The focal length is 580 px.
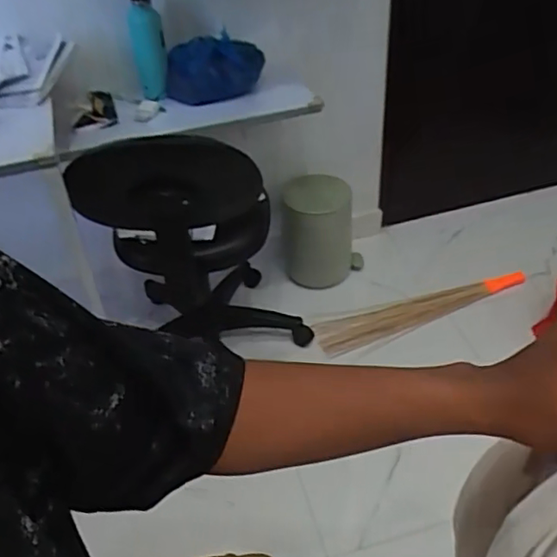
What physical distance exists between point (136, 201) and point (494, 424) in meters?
0.91

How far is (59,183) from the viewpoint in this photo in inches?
40.35

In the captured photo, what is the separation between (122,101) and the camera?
1521mm

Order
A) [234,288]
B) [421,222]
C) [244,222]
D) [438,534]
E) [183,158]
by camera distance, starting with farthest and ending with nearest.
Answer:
[421,222] → [234,288] → [244,222] → [438,534] → [183,158]

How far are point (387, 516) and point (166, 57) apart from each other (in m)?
1.23

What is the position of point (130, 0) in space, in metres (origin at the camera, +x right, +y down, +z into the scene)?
(-0.356, -0.670, 1.408)

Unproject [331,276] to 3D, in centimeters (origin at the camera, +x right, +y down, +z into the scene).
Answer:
(17.4, -0.7, 191.8)

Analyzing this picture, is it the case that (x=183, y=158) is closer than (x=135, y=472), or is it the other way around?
(x=135, y=472)

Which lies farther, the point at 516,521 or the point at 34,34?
the point at 34,34

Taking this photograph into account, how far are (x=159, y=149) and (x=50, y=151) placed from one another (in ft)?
0.61

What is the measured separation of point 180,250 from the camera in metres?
1.46

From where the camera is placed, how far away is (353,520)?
134.2cm

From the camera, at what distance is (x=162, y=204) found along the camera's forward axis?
45.23 inches

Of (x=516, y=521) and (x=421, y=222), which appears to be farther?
(x=421, y=222)

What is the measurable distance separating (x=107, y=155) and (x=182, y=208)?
0.581 ft

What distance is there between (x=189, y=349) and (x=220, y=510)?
3.343 feet

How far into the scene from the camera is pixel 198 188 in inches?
44.07

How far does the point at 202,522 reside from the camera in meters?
1.28

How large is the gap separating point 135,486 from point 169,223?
91.3cm

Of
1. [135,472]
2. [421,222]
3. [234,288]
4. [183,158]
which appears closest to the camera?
[135,472]

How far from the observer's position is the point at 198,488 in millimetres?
1343

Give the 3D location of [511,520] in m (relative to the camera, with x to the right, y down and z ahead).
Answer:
(0.154, 0.159, 0.385)

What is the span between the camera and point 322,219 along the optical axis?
177.8cm
